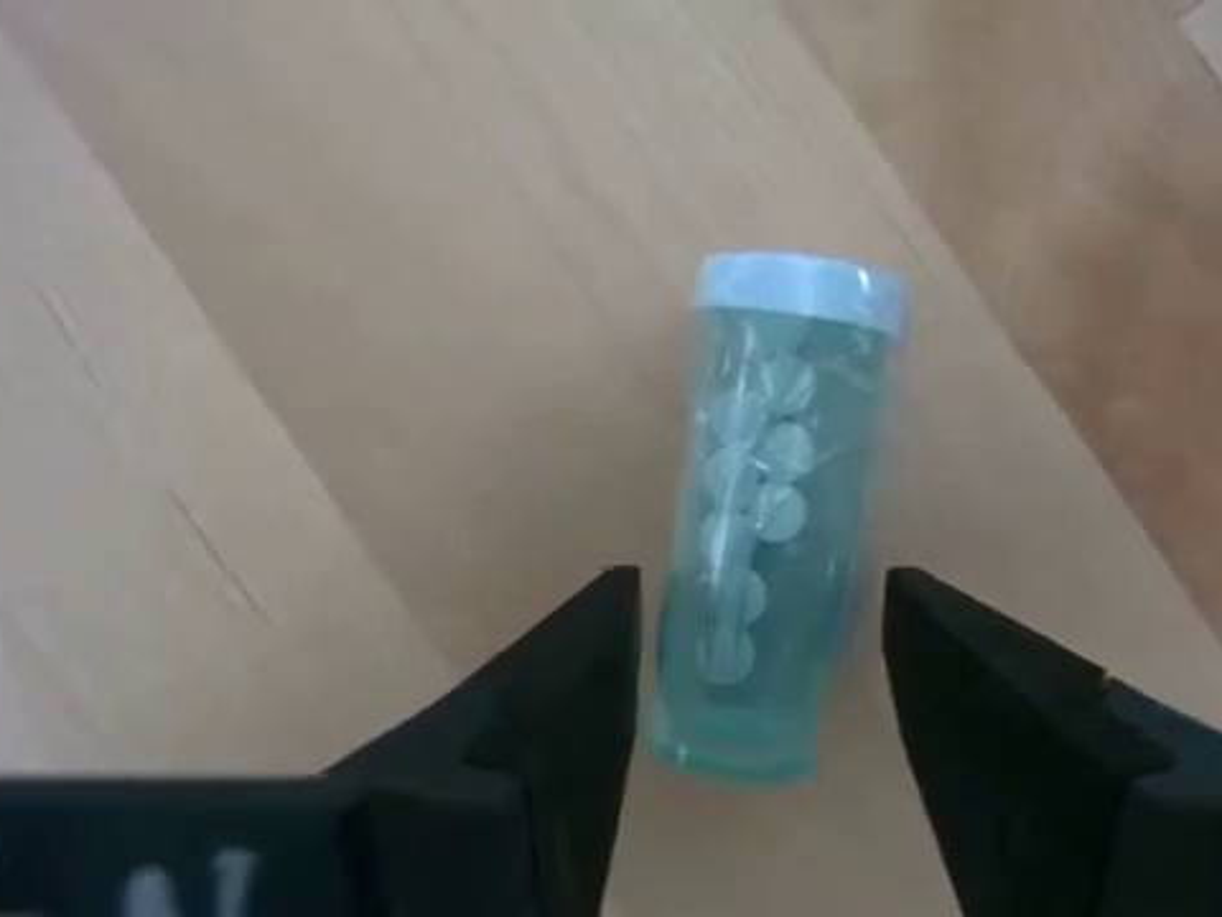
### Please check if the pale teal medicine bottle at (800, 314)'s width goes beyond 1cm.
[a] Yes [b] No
a

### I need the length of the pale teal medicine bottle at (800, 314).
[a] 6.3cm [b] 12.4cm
a

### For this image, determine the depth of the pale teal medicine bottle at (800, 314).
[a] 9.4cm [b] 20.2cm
a

